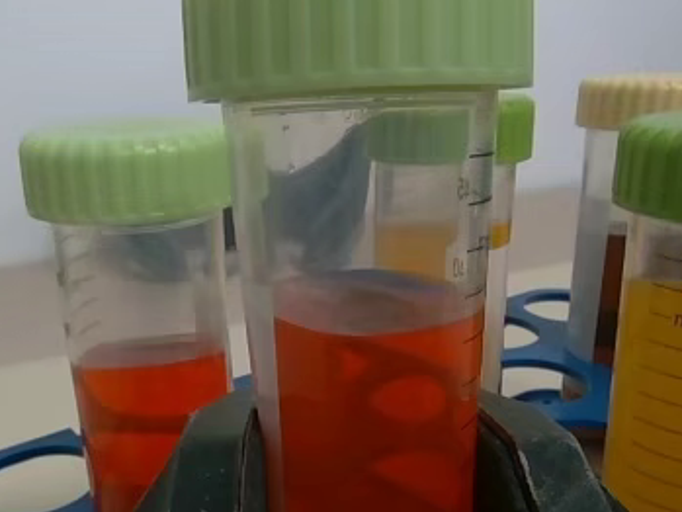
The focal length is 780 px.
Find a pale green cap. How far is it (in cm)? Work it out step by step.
Position in the image: (153, 169)
Edges: (121, 124), (129, 223)
Apparent size = √((129 - 121)² + (223 - 124)²) = 99 px
Physical size ≈ 1.6 cm
Distance = focal length × physical size / apparent size = 780 × 1.6 / 99 = 12.6 cm
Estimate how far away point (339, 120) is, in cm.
7.0
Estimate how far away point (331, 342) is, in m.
0.074
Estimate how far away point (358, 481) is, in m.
0.076
